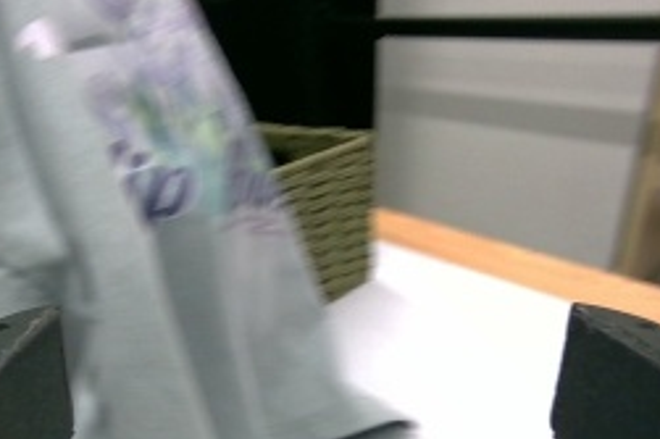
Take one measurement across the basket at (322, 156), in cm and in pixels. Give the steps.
Actual size ≈ 12.1 cm
Opposite edges: (314, 131), (366, 277)
Size in the image = √((366 - 314)² + (277 - 131)²) = 155 px
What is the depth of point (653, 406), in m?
0.077
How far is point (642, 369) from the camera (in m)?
0.078
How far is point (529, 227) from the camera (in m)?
1.513
